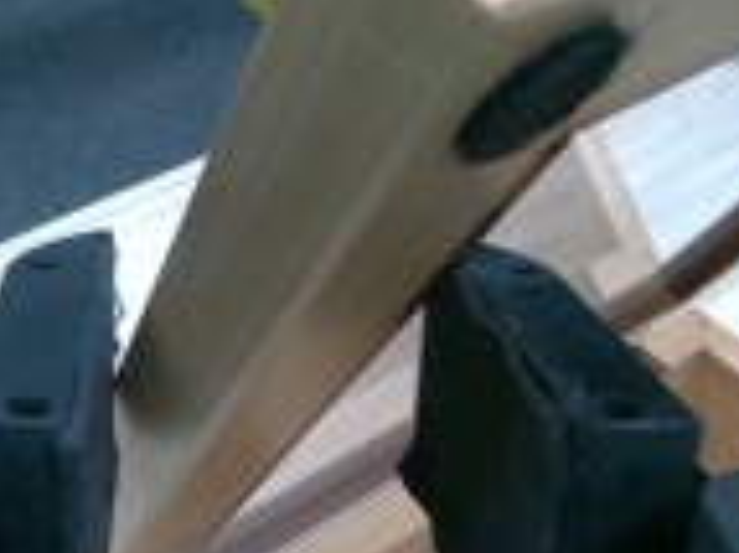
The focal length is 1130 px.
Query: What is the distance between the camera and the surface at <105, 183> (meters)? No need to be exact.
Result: 1.51 m
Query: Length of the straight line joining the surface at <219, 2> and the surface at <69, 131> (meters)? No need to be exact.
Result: 0.45 m
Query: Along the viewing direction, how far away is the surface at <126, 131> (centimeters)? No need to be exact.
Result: 160 cm
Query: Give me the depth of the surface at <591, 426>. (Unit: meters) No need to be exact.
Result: 0.08 m
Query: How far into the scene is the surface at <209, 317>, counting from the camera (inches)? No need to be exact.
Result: 3 in
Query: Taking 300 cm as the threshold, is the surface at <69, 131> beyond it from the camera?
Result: no
